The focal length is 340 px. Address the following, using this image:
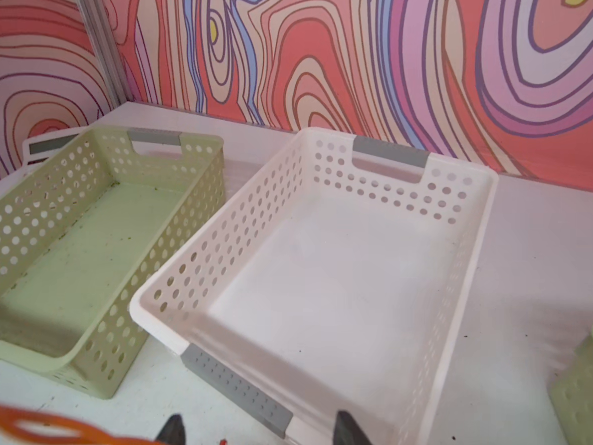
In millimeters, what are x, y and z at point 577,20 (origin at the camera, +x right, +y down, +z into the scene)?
(300, -204, 419)

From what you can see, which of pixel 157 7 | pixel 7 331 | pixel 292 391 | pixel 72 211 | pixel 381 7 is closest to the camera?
pixel 292 391

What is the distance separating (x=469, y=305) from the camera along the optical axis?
34.2cm

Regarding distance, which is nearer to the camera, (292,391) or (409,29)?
(292,391)

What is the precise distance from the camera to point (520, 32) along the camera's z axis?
0.442 metres

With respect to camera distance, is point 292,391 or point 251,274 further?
point 251,274

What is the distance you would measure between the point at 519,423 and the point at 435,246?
0.549ft

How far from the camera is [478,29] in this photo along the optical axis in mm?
455

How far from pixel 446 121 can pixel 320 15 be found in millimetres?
233

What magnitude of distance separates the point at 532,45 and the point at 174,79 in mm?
580

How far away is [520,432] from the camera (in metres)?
0.262

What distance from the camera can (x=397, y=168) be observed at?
39.5 centimetres

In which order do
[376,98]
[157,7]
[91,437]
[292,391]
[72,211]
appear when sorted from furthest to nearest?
[157,7] > [376,98] > [72,211] > [292,391] > [91,437]

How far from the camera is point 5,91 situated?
0.534 m

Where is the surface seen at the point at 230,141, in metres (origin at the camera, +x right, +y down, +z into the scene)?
(-0.118, -0.131, 0.578)

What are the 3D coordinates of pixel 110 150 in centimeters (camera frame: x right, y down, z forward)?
(-26.7, -9.6, 45.3)

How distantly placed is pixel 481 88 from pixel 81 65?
712 millimetres

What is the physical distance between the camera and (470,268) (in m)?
0.263

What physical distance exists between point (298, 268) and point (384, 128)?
0.302 metres

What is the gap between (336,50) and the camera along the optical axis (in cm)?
52.9

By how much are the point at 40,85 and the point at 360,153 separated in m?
0.604

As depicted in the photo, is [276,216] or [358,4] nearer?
[276,216]

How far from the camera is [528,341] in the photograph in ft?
1.034
